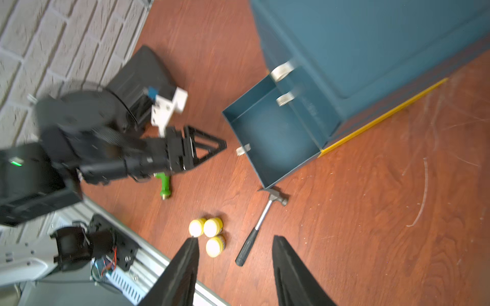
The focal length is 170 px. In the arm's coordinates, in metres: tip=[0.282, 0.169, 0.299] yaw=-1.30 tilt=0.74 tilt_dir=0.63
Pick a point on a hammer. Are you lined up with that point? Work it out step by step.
Hammer: at (274, 195)
Spot straight below the gripper: (279, 207)
Offset right in the picture ≈ -0.008 m
Offset up in the picture ≈ 0.021 m
Picture right, in the arm's axes = (cos(yaw), sin(yaw)) = (cos(-1.30), sin(-1.30)) = (0.267, -0.964)
Picture up, in the arm's axes = (-sin(yaw), cos(yaw)) = (0.964, 0.267)
Move = offset right * picture right + offset up * picture up = -0.008 * (0.267, -0.964) + 0.021 * (0.964, 0.267) = (0.018, 0.013) m
Goal = tip + move = (0.282, 0.169) + (0.018, 0.013) = (0.300, 0.182) m
Length of the move = sqrt(0.018^2 + 0.013^2) = 0.022 m
Lined up (within 0.02 m)? 0.022 >= 0.02, so no
